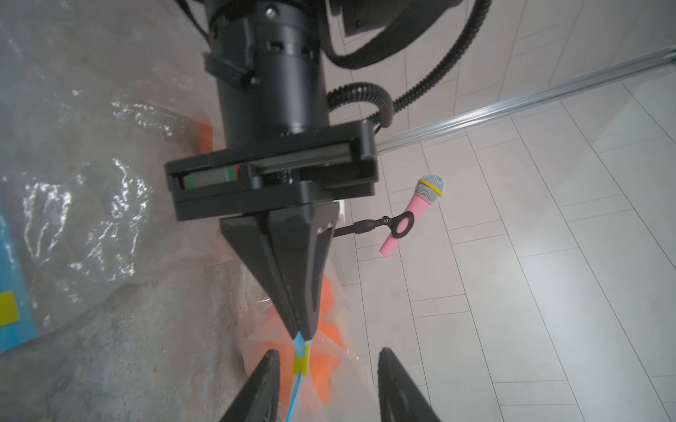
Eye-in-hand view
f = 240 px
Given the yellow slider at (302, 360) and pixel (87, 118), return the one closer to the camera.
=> the yellow slider at (302, 360)
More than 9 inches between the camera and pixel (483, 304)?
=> yes
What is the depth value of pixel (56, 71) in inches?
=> about 6.4 inches
